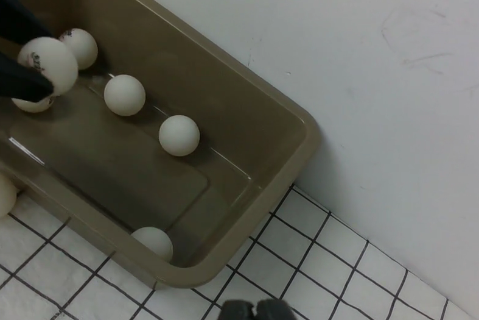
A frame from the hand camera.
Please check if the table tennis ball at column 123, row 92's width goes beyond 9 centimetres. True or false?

False.

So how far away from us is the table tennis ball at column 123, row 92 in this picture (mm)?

535

